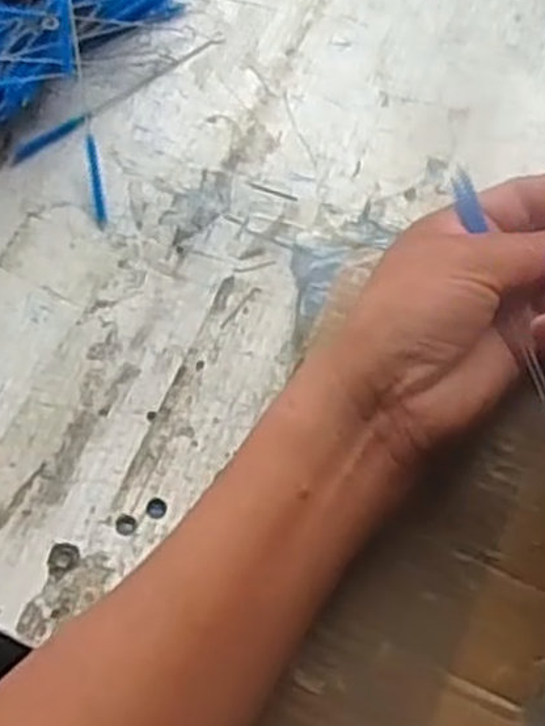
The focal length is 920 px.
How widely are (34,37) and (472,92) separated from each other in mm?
232

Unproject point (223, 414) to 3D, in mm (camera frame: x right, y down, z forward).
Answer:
(-22, 23, 436)

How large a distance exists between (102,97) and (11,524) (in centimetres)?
22.1

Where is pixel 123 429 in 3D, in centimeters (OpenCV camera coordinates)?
(-6.7, 2.9, 43.9)

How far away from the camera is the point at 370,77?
48.3 centimetres

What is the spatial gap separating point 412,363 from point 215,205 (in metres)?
0.161

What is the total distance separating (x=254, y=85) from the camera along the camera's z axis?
1.593ft

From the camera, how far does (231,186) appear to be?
471mm

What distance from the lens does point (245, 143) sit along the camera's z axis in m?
0.477

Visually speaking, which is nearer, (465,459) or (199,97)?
(465,459)

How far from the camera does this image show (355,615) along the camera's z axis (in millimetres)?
403

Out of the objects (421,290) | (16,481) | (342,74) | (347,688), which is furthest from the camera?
(342,74)

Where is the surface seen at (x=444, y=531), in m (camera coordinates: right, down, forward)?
(0.075, 0.072, 0.406)

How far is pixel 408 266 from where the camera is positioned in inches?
14.43

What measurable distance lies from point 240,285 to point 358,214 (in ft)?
0.227

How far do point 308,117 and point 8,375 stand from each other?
0.197m

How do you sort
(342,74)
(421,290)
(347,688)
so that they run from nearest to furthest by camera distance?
1. (421,290)
2. (347,688)
3. (342,74)

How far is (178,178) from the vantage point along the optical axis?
1.557 ft

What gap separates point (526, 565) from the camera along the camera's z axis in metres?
0.397

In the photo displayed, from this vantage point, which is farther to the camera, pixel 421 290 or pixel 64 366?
pixel 64 366

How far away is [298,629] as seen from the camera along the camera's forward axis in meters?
0.368

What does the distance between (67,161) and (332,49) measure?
15.4 centimetres
